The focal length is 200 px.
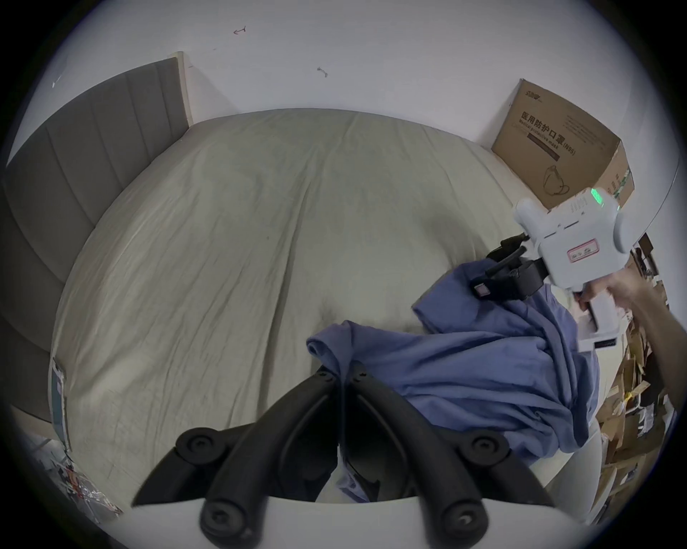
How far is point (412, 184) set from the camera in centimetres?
35.4

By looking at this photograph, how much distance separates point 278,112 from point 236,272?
2.425ft

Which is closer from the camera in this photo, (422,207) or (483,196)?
(422,207)

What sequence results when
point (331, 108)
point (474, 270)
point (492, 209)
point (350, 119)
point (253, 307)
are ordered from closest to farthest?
1. point (253, 307)
2. point (474, 270)
3. point (492, 209)
4. point (350, 119)
5. point (331, 108)

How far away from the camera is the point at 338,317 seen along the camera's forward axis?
0.200 m

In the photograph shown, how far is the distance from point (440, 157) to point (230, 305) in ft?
2.023

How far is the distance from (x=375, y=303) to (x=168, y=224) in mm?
337

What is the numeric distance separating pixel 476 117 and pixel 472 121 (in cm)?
3.2

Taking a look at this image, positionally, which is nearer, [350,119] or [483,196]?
[483,196]

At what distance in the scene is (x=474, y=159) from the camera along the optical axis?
0.555 metres

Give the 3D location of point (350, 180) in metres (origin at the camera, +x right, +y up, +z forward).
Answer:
(0.012, 0.168, 0.333)

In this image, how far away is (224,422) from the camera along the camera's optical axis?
0.424 feet

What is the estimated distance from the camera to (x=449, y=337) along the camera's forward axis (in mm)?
169

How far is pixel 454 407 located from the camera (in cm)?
14.1

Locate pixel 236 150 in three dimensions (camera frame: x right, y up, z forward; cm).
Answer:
(-25.4, 29.5, 37.8)

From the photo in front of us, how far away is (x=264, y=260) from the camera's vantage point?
0.225 meters

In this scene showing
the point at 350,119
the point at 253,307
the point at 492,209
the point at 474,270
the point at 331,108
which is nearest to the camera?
the point at 253,307

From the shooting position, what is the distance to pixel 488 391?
14.4 centimetres

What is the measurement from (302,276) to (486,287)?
0.708ft

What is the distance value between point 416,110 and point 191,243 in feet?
3.177

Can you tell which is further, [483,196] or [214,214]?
[483,196]

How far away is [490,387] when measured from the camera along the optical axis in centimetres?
14.7

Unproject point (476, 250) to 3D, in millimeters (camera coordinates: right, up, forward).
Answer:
(213, 41, 281)
